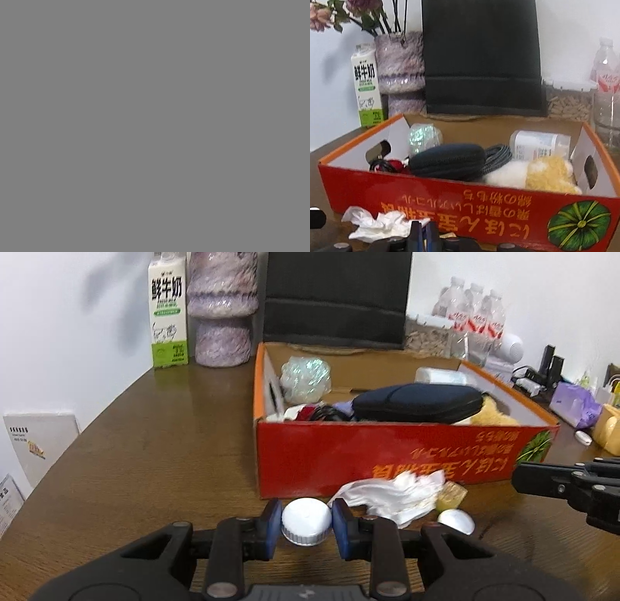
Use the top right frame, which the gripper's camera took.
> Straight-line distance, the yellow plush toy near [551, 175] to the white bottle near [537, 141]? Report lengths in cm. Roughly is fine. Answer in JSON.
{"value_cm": 8}
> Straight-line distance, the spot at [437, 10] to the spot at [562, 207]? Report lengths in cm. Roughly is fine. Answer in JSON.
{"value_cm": 48}
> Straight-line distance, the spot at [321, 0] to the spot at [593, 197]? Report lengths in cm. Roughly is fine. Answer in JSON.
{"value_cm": 96}
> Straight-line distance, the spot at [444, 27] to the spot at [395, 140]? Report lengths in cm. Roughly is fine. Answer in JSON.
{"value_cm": 28}
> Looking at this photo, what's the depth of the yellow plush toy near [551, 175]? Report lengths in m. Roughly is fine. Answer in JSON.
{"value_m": 0.26}
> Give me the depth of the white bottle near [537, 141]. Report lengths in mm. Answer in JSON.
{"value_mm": 331}
